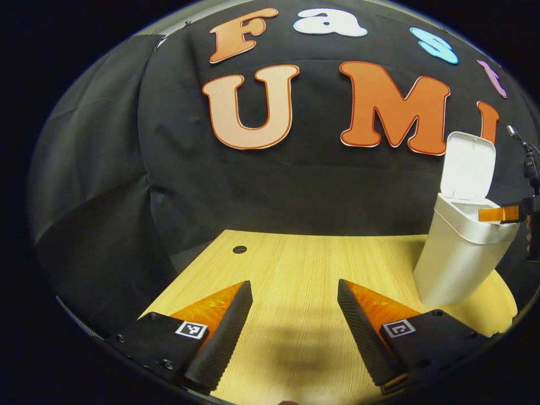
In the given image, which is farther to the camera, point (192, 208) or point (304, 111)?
point (192, 208)

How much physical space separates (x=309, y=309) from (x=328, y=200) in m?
0.36

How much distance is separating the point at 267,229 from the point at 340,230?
0.25m

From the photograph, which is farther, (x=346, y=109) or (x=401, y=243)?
(x=401, y=243)

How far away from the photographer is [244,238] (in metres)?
0.65

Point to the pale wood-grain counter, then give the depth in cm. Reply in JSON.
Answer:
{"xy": [294, 264], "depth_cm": 49.6}

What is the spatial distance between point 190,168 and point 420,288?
799 mm

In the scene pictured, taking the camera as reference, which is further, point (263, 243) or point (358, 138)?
point (263, 243)

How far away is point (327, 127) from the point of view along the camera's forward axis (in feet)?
1.41

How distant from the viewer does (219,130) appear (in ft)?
1.64

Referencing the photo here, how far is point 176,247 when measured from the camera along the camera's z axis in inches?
24.09

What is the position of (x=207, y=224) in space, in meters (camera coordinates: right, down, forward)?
(-0.240, 0.091, 0.652)

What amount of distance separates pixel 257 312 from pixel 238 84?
2.272ft

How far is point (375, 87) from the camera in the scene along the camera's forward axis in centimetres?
33.3

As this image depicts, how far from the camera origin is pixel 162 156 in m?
0.51

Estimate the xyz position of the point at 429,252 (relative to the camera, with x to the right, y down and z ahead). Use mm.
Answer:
(392, 144, 300)

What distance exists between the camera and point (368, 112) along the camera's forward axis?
14.85 inches

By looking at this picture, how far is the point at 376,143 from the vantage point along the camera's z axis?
40.8cm
